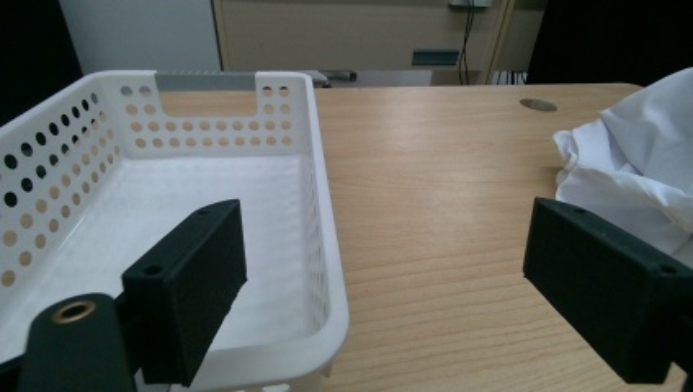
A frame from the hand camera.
Query: Could you check which is nearer to the camera, the surface at (371,320) or the white perforated basket at (322,245)?
A) the surface at (371,320)
B) the white perforated basket at (322,245)
Result: B
Query: Depth to the surface at (435,121), please.
A) 21cm
B) 10cm
C) 42cm
D) 5cm
Result: C
Query: When you look at this picture and think about how far things are from the camera, which would you say is nearer, the surface at (141,178) or the surface at (312,232)?
A) the surface at (141,178)
B) the surface at (312,232)
Result: B
Query: From where the camera stands, is the surface at (492,103) or the surface at (564,335) closer?
A) the surface at (492,103)
B) the surface at (564,335)
Result: B
